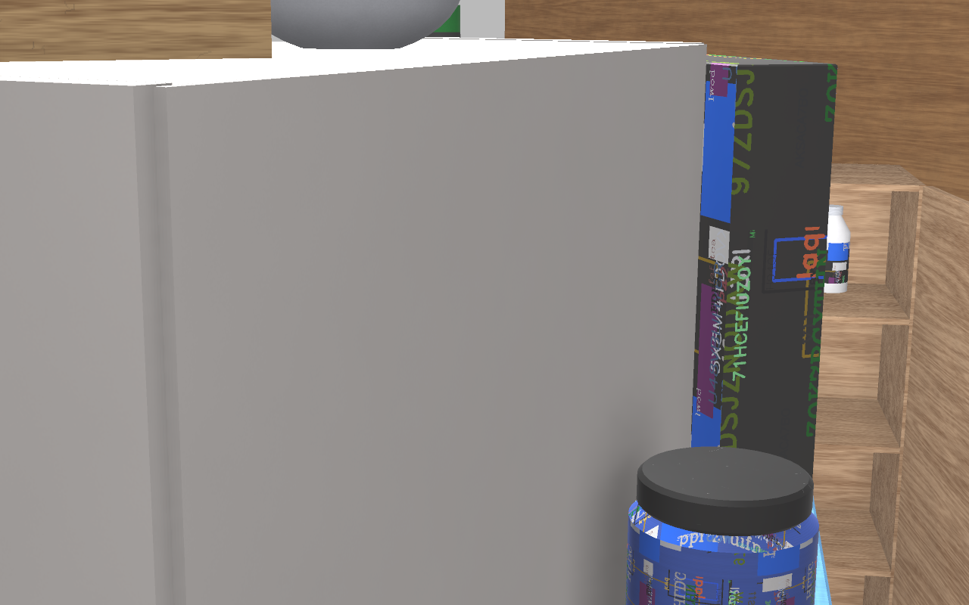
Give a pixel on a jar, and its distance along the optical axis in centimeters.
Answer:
(721, 530), 55.6 centimeters

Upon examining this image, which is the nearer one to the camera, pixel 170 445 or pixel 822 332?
pixel 170 445

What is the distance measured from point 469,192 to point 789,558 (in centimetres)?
22.1

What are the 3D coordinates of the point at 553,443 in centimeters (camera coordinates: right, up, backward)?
(2.6, -5.4, -53.1)

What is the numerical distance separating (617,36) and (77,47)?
538.6 cm

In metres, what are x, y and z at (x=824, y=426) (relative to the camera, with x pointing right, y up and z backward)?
(0.522, -0.190, -2.149)

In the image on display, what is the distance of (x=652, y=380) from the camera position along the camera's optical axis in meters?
0.636

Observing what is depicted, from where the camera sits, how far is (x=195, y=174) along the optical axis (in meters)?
0.314

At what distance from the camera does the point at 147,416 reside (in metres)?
0.313

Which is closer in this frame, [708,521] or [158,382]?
[158,382]

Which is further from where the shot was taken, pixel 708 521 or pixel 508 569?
pixel 708 521

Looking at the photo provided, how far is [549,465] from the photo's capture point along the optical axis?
20.85 inches

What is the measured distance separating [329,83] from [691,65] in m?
0.317

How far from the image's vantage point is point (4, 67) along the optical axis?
1.249 ft

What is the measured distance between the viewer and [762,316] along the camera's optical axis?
0.706 metres

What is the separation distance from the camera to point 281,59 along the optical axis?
450mm

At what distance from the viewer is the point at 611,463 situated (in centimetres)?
59.5

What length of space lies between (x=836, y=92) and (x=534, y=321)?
4.545 metres
